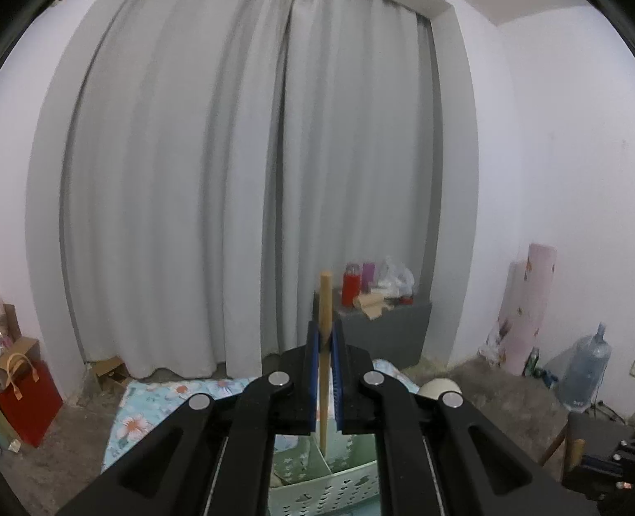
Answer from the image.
the spot at pixel (385, 391) range from camera (cm) = 7.3
sensor-to-spot at pixel (197, 125) distance (cm) = 88.9
the spot at pixel (239, 364) rearward offset from the spot at pixel (209, 175) (cm) = 15.8
farther item, the spot at pixel (209, 64) vs the spot at pixel (427, 264) = spot at pixel (427, 264)
camera depth of the spot at pixel (211, 96) (cm) = 87.2
line length the spot at pixel (197, 125) to the spot at pixel (209, 64) (cm) = 32.1
